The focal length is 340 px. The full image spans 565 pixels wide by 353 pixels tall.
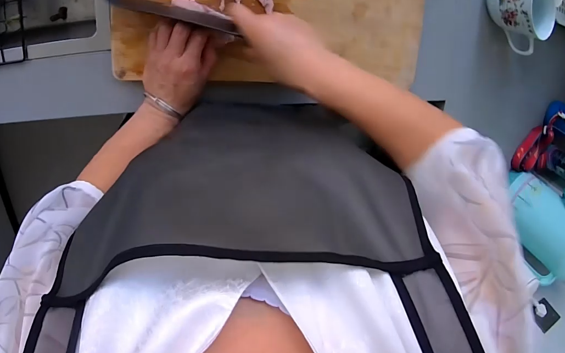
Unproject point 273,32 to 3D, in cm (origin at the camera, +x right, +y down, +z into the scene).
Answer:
(-0.5, -14.3, 31.4)

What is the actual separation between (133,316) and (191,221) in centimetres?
6.7

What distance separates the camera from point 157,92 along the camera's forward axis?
14.44 inches

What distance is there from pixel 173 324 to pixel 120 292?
3.7 cm

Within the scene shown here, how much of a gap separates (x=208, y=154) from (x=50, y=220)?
0.150 metres

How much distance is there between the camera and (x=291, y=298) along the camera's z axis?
0.579ft

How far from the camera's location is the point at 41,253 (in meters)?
0.207

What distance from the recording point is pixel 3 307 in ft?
0.535

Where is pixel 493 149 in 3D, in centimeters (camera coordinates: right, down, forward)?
(20.6, -1.8, 27.8)

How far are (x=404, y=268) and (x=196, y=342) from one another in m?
0.129

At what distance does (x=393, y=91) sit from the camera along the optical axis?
31.2 centimetres

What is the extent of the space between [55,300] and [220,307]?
0.110 m

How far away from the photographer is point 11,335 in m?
0.151

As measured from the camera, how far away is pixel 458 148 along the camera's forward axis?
0.854 ft

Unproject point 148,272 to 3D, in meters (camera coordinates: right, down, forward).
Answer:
(-0.074, 0.056, 0.176)

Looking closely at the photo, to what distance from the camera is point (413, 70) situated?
0.492 metres

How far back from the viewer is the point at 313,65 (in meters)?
0.311
